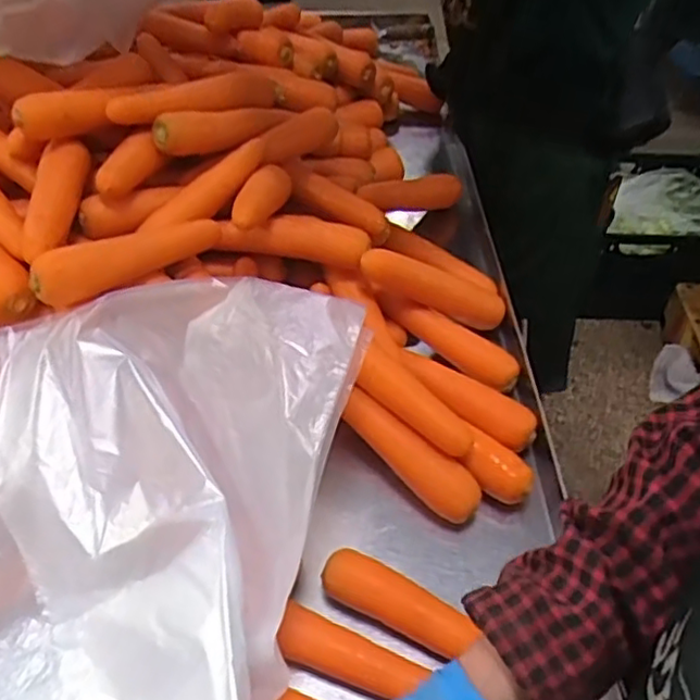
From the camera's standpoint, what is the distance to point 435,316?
0.701m

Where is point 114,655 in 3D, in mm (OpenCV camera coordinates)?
(-166, 216, 489)

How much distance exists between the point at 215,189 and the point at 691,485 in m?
0.488

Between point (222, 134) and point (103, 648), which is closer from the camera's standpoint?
point (103, 648)

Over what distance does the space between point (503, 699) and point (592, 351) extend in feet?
4.920

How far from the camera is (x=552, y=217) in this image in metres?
1.017

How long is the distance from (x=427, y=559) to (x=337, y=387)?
0.187 m

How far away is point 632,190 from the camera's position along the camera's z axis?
1822 mm

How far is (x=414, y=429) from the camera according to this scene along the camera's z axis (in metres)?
0.604

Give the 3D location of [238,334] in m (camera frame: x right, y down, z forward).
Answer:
(-0.088, -0.012, 0.545)

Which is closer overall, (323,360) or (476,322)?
(323,360)

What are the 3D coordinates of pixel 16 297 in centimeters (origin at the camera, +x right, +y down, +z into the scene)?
(-28.6, -4.5, 59.5)

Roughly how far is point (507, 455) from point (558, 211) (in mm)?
518

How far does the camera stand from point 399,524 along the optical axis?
1.988 feet

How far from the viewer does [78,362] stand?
55.1 cm

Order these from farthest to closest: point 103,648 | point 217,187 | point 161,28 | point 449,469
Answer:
point 161,28, point 217,187, point 449,469, point 103,648

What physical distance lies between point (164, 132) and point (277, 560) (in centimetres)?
43.1

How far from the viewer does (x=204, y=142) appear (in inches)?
27.86

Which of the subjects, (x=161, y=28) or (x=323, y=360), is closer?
(x=323, y=360)

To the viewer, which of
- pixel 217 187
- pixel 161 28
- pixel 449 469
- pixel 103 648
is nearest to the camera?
pixel 103 648

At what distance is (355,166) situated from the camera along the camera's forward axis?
0.832 metres

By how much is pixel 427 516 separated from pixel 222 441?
19.6 cm

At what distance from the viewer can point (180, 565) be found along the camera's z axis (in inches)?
19.50
